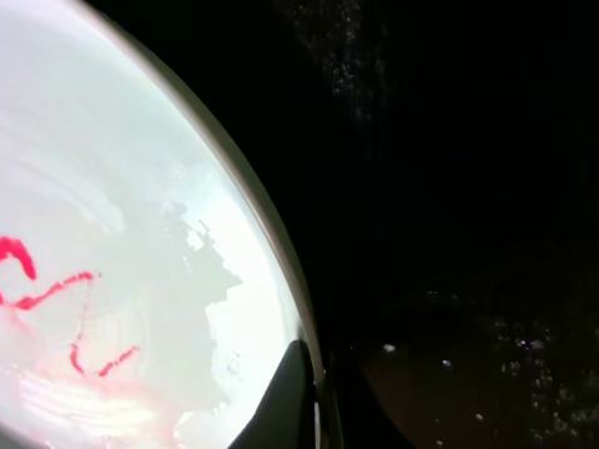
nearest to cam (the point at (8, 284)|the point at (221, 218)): The point at (221, 218)
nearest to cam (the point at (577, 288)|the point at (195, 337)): The point at (577, 288)
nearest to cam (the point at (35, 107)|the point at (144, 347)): The point at (35, 107)
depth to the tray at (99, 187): 9.7 cm
